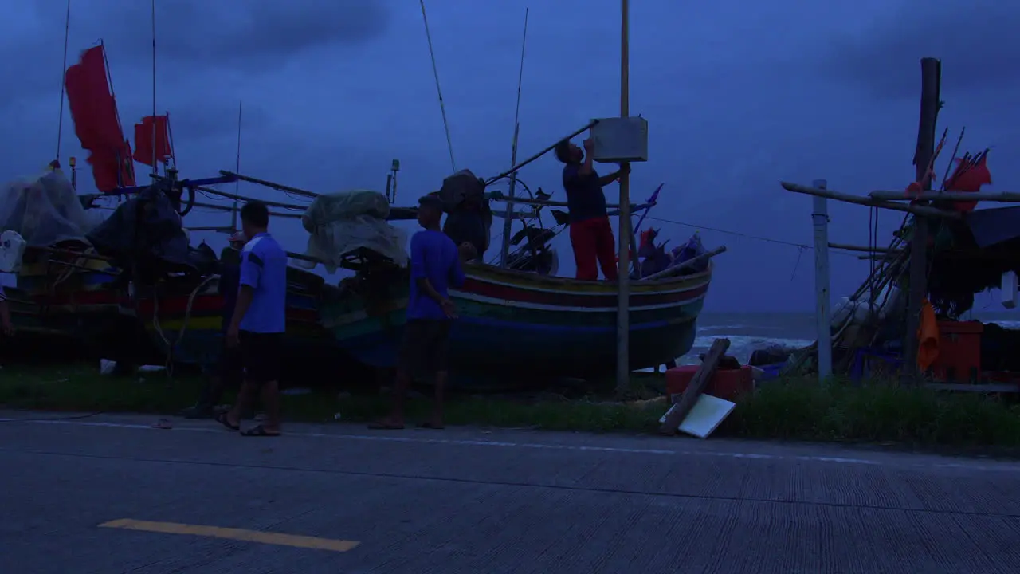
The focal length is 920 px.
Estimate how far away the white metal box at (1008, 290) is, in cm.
963.3
